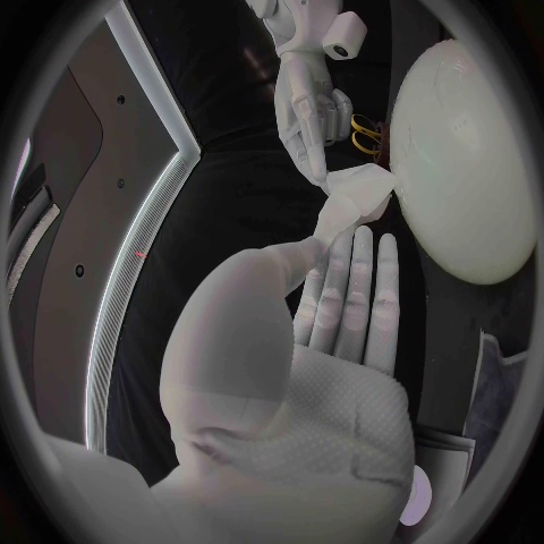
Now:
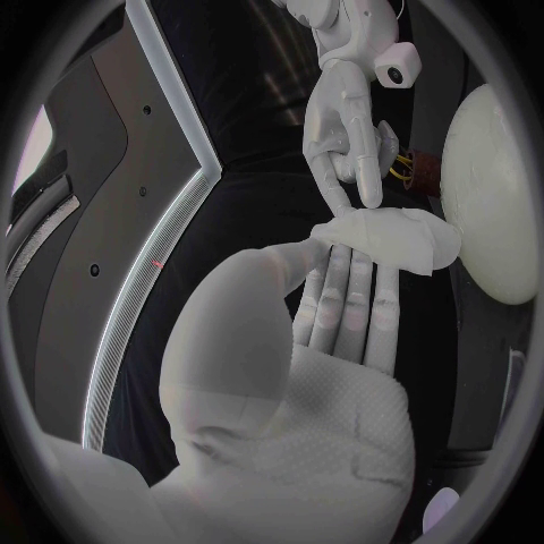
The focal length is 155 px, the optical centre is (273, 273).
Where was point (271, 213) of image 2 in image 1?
[249, 192]
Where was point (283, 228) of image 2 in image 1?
[261, 206]
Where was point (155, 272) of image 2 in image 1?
[139, 263]
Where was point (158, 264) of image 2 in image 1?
[140, 255]
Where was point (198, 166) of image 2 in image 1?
[176, 149]
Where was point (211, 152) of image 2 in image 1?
[188, 134]
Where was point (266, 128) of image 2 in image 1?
[244, 106]
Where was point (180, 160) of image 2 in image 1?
[157, 146]
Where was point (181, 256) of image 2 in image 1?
[163, 243]
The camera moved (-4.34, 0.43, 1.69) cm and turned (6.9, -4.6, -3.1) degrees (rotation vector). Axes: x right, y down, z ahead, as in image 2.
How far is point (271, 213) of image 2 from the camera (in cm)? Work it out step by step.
Same point in image 1: (249, 192)
Lens distortion: too large to triangulate
Estimated depth ≈ 95.3 cm
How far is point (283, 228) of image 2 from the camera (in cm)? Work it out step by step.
Same point in image 1: (261, 206)
Lens distortion: too large to triangulate
Estimated depth ≈ 86.5 cm
